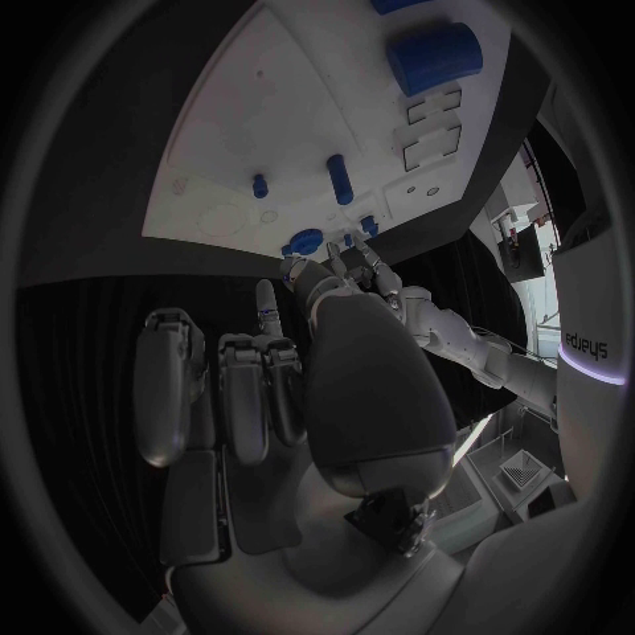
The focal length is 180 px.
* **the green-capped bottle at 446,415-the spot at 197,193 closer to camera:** Not visible.
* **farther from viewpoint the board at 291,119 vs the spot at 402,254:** The spot at 402,254.
